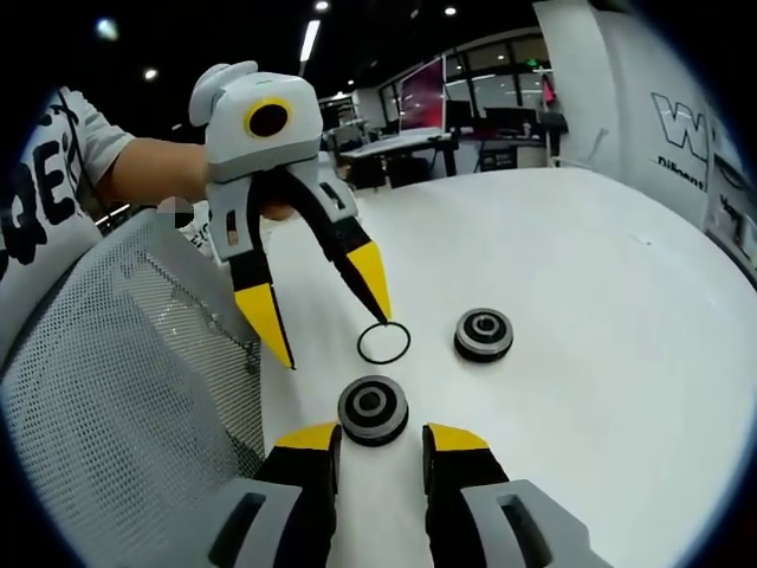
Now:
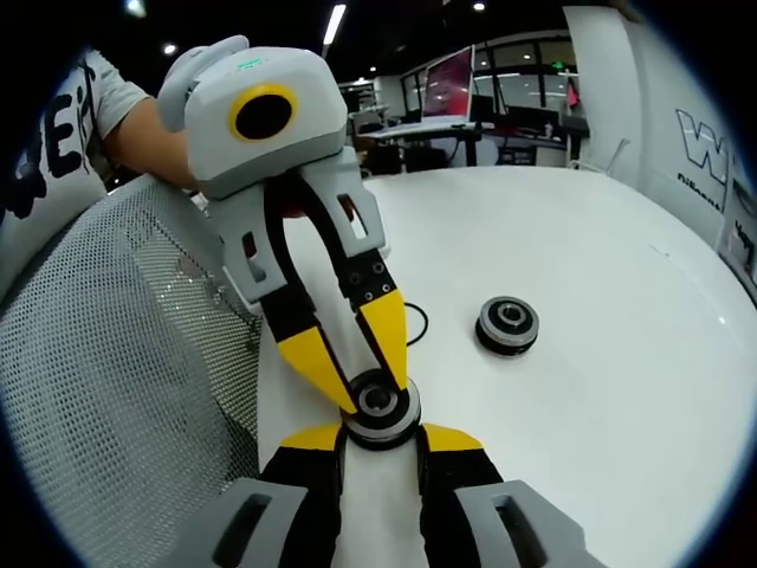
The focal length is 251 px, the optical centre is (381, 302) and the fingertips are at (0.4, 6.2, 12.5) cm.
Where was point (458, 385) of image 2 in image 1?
[440, 392]
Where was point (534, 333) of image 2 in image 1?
[508, 340]
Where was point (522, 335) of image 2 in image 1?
[496, 343]
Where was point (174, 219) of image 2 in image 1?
[167, 255]
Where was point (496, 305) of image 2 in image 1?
[471, 318]
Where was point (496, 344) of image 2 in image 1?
[473, 354]
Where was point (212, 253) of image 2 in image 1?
[205, 284]
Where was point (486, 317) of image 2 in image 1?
[462, 330]
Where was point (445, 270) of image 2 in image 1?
[425, 286]
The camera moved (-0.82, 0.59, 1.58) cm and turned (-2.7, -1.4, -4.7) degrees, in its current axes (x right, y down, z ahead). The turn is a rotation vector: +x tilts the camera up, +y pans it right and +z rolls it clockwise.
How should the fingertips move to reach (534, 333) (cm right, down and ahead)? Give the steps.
In image 1: (508, 340)
Lens distortion: too large to triangulate
Depth by eye ~ 13.4 cm
Right of the camera ~ 9.5 cm
Down from the camera ~ 1.9 cm
From the fingertips = (right, down, depth) - fingertips = (9.5, 1.9, 13.4) - (0.4, 6.2, 12.5) = (9.1, -4.3, 0.9) cm
Between the fingers? no
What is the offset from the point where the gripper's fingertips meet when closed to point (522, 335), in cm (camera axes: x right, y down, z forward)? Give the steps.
In image 1: (496, 343)
Lens distortion: too large to triangulate
Depth by eye ~ 13.4 cm
Right of the camera ~ 8.6 cm
Down from the camera ~ 2.0 cm
From the fingertips = (right, down, depth) - fingertips = (8.6, 2.0, 13.4) - (0.4, 6.2, 12.5) = (8.2, -4.2, 0.9) cm
Between the fingers? no
